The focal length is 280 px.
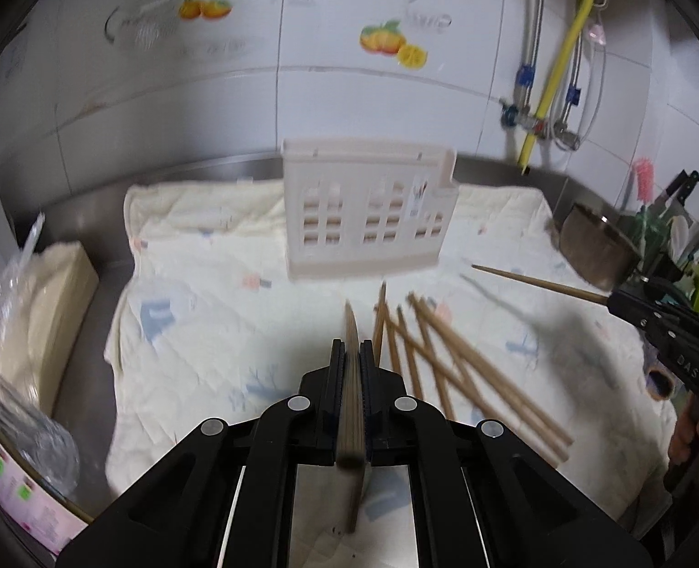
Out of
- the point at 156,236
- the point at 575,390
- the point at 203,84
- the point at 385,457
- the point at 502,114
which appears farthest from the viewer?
the point at 502,114

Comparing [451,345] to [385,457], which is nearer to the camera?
[385,457]

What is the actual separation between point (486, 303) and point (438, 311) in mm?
66

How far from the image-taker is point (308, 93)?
0.273 m

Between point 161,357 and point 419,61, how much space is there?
1.444 feet

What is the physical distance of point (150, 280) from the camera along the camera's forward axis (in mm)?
253

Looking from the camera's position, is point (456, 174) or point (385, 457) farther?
point (456, 174)

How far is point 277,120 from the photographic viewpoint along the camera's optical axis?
28.5 centimetres

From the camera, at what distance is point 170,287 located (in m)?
0.253

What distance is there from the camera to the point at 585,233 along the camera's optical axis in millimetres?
320

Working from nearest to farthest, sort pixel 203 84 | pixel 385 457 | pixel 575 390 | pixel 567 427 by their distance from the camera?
pixel 385 457
pixel 567 427
pixel 575 390
pixel 203 84

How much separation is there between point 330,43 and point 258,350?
337mm

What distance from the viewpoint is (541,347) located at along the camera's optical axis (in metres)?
0.246

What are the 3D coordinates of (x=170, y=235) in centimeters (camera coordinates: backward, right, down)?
(-28.5, -21.6, -5.7)

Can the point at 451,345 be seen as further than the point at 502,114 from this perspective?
No

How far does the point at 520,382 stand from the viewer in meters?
0.215

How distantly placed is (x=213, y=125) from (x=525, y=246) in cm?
48.7

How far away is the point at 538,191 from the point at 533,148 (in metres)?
0.087

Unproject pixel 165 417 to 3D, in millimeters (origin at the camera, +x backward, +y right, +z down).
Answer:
(-165, -143, 104)

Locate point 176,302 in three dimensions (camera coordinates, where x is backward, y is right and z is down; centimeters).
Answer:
(-24.2, -17.3, 1.9)

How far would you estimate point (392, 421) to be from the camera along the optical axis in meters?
0.071

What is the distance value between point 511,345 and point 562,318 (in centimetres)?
11.0

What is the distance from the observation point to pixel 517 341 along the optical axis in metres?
0.251
